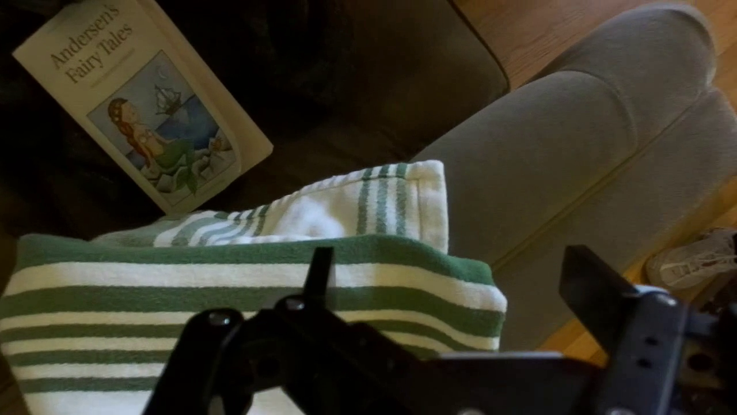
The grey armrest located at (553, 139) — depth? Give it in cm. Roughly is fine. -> approx. 29 centimetres
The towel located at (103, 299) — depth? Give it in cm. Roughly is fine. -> approx. 20 centimetres
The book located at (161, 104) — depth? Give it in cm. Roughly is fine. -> approx. 38 centimetres
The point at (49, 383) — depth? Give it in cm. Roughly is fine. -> approx. 19 centimetres
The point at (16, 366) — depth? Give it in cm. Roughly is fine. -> approx. 20 centimetres
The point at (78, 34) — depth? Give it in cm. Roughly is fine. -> approx. 36 centimetres
